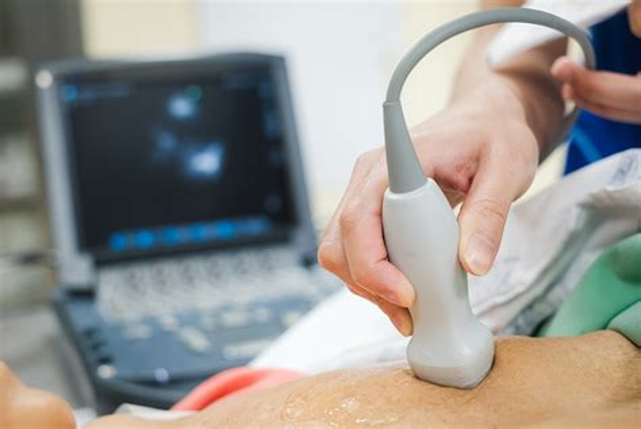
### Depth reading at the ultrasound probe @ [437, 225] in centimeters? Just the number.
68.7

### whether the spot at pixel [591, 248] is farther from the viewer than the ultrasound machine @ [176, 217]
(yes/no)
No.

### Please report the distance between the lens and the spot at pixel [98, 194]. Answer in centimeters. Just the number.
120.4

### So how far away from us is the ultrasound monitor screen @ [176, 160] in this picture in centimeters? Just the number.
122.8

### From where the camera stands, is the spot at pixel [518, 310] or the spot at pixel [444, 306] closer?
spot at pixel [444, 306]

